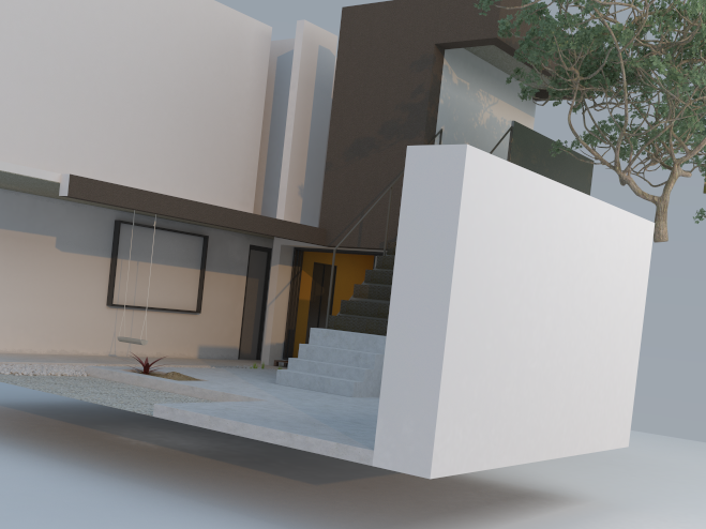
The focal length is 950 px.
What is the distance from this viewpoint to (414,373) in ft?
22.3

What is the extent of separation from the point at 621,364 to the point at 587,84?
425 centimetres

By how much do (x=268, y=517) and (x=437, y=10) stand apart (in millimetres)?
9029

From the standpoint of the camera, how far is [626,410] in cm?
994

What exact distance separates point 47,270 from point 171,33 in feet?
14.1

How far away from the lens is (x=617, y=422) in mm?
9762

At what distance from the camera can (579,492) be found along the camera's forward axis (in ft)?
35.2

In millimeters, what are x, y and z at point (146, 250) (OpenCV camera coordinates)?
(-3188, -227, 14448)

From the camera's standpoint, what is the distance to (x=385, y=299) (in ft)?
41.2

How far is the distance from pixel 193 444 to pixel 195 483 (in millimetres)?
2247

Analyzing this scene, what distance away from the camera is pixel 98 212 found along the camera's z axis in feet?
44.8

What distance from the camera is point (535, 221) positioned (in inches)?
306

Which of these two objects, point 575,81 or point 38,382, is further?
point 575,81

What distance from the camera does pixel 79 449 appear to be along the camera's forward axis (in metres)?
9.70

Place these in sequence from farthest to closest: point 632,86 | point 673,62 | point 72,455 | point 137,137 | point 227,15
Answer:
point 227,15 → point 137,137 → point 632,86 → point 673,62 → point 72,455

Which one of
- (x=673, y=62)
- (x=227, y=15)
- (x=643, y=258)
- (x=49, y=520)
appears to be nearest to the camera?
(x=49, y=520)

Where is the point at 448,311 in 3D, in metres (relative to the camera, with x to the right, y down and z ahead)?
(0.66, 0.33, 6.70)

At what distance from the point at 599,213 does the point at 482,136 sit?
6.96 m

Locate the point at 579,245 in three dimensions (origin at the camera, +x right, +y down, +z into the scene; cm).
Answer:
(198, -16, 856)

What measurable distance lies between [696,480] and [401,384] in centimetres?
754

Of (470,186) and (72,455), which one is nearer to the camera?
(470,186)

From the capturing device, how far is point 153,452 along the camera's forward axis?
1003cm
